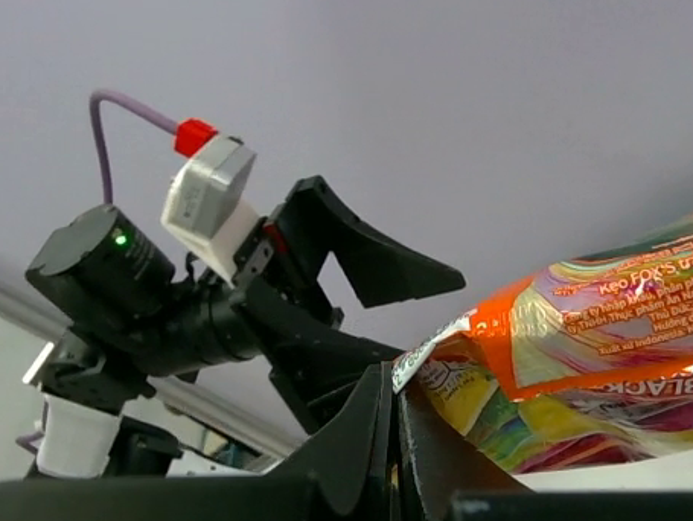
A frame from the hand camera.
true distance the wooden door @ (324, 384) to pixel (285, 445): no wooden door visible
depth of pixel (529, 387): 11.0 cm
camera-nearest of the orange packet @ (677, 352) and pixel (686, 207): the orange packet @ (677, 352)
